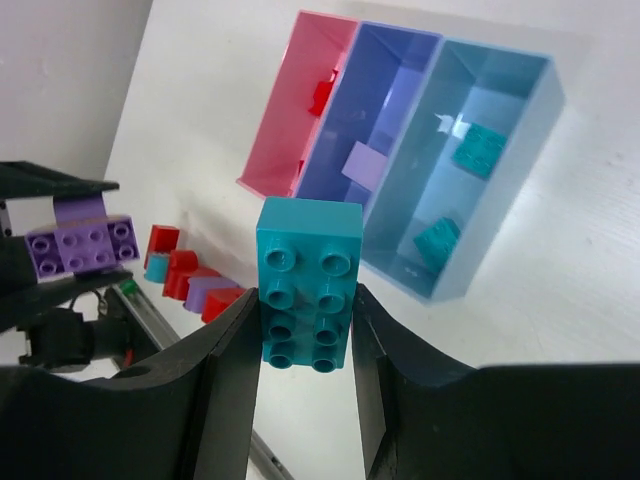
<question>Looking from the camera, how much further away is the spot at pixel [500, 80] than the spot at pixel [291, 290]? I need it in centimetres. Digits only.</question>
<answer>16.1</answer>
<question>In this picture, how far from the camera is the spot at pixel [428, 77]? I need it in centimetres. Digits only.</question>
<answer>26.9</answer>
<question>How much distance separates the camera from the spot at pixel [45, 43]? I need it in centimetres. Digits only.</question>
<answer>65.5</answer>
<question>Estimate the distance between the camera and the spot at pixel [37, 186]. I need it in centimetres. Digits only.</question>
<answer>25.3</answer>
<question>depth from camera for the spot at pixel [326, 62]
I need it in centimetres. Digits only.</question>
<answer>39.1</answer>
<question>Quick one: depth of the spot at pixel [185, 63]? I need it in centimetres. Digits only.</question>
<answer>58.5</answer>
<question>Next, the distance between the spot at pixel [37, 186] and the spot at pixel [45, 43]. I need it in centimetres. Digits only.</question>
<answer>57.2</answer>
